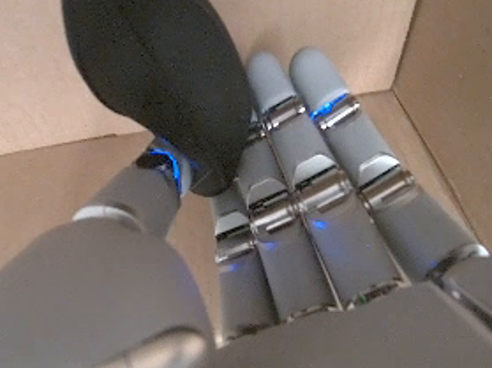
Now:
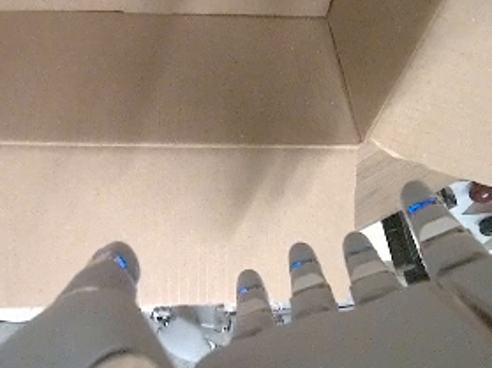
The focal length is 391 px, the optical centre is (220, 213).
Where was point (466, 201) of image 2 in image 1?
out of view
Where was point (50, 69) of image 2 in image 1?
[19, 241]
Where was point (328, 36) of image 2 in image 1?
[402, 116]
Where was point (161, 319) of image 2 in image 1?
out of view
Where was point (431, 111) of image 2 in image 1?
out of view
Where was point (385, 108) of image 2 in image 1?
out of view
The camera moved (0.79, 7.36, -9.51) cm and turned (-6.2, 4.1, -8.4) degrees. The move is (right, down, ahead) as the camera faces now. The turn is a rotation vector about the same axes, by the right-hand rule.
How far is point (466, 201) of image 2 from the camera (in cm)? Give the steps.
Same point in image 1: out of view, so can't triangulate
Depth ≈ 90.3 cm
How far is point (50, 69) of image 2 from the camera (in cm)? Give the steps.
Same point in image 1: (19, 241)
Lens distortion: small, but non-square pixels can throw off triangulation
Depth ≈ 29.0 cm
